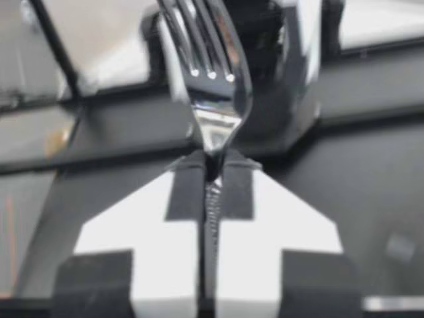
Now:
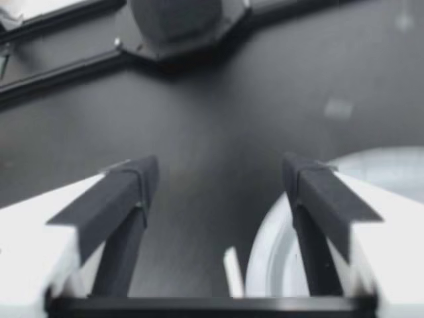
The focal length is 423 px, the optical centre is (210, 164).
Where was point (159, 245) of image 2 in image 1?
out of view
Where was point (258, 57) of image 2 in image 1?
[323, 169]
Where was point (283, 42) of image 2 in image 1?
[348, 158]
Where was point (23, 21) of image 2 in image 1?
[99, 90]
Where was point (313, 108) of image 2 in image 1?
[376, 235]
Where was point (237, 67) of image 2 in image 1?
[302, 176]
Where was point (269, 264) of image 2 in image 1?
out of view
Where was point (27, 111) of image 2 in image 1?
[95, 183]
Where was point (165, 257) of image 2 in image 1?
out of view
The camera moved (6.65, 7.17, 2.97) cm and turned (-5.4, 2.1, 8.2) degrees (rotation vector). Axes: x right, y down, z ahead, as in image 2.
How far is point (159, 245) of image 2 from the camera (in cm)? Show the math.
In image 1: out of view, so can't triangulate
Depth by eye ≈ 41.4 cm
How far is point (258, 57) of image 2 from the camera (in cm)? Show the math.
In image 1: (323, 169)
Lens distortion: small
With the camera's turn undone = (323, 169) rotated by (5.4, -2.1, -8.2) degrees = (304, 114)
Shift in y = 114 - 57 = 57 px
Pixels from centre = 114 - 164 = -50 px
Depth = (focal length × move down - pixels from centre × move ahead) / shift = (423 × 7.17 - (-50) × 2.97) / 57 = (3032.91 - (-148.5)) / 57 = 3181.41 / 57 = 55.8 cm
